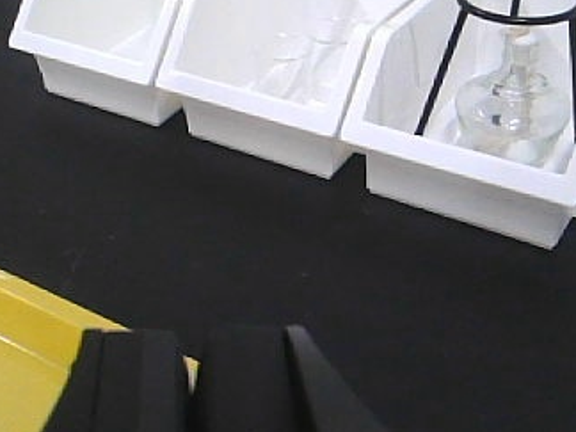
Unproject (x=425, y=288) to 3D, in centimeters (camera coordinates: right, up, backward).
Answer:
(8.4, -4.5, -56.4)

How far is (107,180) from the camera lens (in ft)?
2.169

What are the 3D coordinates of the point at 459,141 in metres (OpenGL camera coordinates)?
(0.123, 0.054, -0.651)

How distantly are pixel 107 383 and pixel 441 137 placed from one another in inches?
22.33

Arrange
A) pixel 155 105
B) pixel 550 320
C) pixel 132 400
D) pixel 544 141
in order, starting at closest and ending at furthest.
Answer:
1. pixel 132 400
2. pixel 550 320
3. pixel 544 141
4. pixel 155 105

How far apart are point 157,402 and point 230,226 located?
51.4 centimetres

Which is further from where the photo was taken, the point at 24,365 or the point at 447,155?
the point at 447,155

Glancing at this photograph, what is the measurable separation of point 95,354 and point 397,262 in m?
0.477

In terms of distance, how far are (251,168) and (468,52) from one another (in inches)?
6.99

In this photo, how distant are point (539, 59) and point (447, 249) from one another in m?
0.150

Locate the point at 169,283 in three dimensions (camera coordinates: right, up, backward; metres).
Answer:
(-0.077, -0.044, -0.567)

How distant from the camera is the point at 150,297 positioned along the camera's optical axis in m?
0.556

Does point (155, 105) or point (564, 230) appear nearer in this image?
point (564, 230)

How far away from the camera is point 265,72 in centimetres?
77.6

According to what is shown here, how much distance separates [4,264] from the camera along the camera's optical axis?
58.3 cm

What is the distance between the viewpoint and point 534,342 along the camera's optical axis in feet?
1.736

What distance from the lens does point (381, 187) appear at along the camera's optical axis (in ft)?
2.085

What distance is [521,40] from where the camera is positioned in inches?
24.14

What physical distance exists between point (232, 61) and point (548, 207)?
287 millimetres

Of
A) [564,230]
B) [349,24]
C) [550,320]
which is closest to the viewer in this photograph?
[550,320]

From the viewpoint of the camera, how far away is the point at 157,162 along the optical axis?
681 mm

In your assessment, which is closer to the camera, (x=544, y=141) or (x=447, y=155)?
(x=447, y=155)

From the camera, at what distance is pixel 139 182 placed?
25.93 inches
